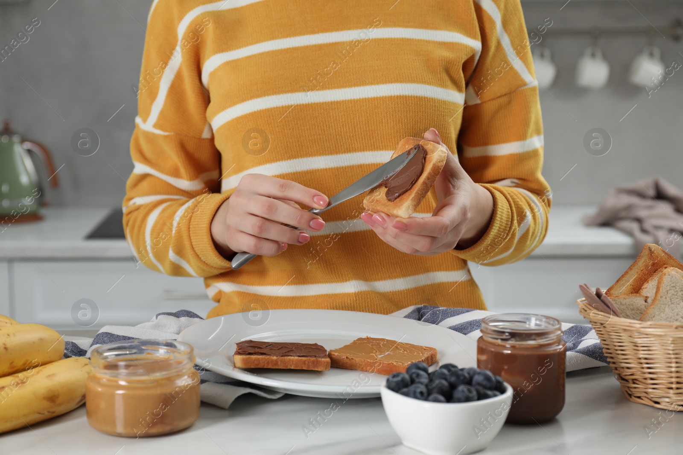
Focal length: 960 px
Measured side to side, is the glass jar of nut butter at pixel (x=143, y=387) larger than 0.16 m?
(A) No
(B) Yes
A

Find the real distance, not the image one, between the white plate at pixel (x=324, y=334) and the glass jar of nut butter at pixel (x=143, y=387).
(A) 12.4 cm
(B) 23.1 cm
B

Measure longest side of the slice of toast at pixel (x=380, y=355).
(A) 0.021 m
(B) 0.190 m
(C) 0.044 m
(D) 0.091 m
D

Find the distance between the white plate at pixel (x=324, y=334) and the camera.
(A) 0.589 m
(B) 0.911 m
B

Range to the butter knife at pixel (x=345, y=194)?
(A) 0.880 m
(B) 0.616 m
A

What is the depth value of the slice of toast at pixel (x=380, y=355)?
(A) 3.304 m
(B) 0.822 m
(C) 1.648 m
B

